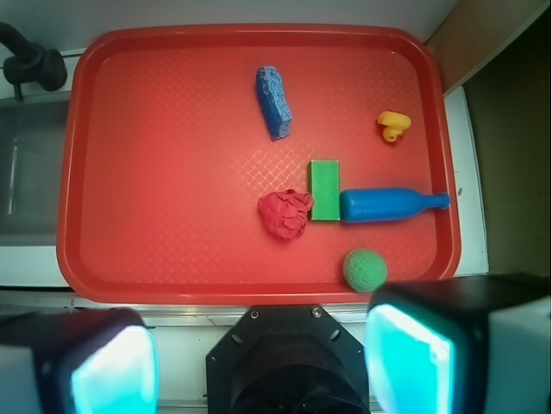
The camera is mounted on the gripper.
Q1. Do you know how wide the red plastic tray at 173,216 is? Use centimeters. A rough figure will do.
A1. 42 centimeters

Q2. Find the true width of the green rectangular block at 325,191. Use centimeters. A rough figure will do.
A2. 3 centimeters

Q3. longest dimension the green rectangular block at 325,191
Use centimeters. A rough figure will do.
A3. 6 centimeters

